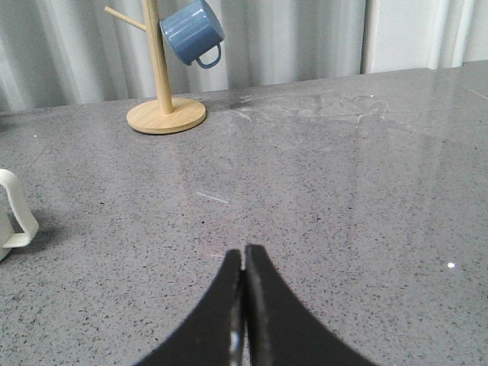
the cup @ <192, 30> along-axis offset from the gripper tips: 43.8 centimetres.
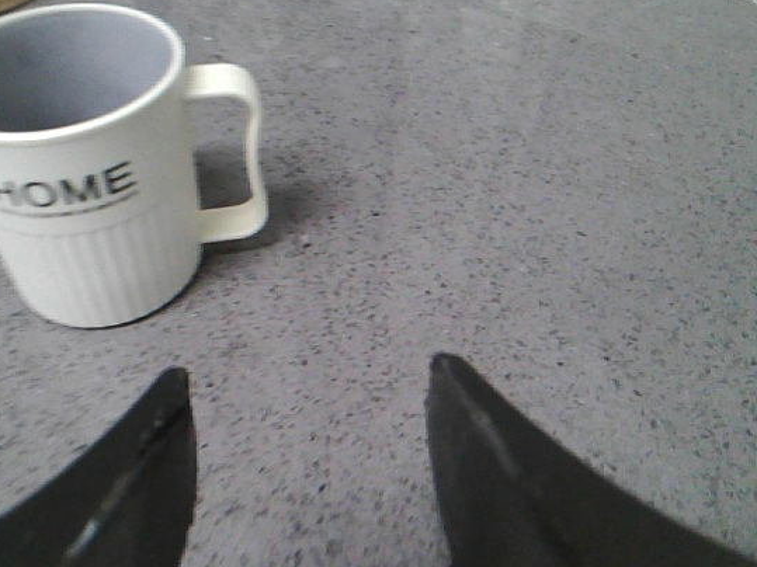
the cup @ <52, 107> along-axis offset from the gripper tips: 16.5 centimetres.
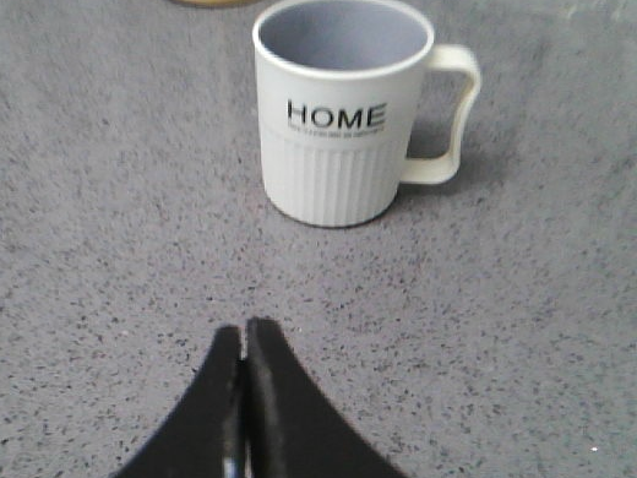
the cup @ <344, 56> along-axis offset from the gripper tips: 22.4 centimetres.
